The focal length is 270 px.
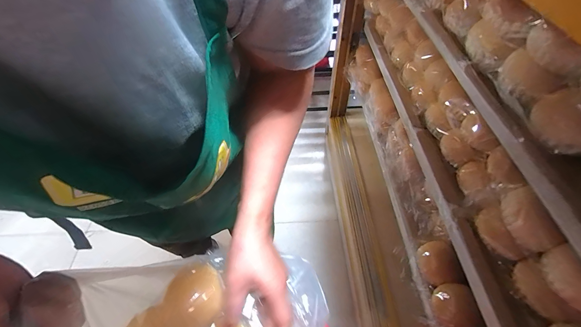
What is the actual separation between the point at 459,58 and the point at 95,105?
453mm

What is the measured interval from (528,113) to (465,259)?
0.237 m

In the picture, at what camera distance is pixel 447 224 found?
44.9 centimetres

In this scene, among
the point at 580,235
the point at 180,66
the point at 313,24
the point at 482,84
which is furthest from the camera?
the point at 482,84

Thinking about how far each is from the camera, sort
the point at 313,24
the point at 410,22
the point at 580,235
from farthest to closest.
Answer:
the point at 410,22, the point at 580,235, the point at 313,24

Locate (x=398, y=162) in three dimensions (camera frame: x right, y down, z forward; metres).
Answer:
(0.273, -0.003, 0.674)

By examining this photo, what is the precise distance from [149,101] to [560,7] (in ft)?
0.943

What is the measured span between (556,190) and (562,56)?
13.4 cm

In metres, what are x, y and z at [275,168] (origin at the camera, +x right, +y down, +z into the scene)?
(-0.018, 0.006, 0.318)

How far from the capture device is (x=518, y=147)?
0.299 m

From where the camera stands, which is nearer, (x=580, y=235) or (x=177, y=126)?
(x=177, y=126)

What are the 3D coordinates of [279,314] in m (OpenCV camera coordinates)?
(-0.012, 0.167, 0.294)

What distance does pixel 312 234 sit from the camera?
1012 millimetres

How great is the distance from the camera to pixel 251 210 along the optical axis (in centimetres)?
30.8

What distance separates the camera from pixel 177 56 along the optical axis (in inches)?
6.16

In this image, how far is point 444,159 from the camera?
50.7 centimetres

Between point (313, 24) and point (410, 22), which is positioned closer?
point (313, 24)

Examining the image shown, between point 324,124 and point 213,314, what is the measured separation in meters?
1.060

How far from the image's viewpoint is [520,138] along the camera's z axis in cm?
30.0

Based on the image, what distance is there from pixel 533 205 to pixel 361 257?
1.753 feet

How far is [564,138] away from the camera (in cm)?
26.7

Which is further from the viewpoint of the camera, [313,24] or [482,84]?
[482,84]

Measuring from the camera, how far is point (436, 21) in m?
0.461
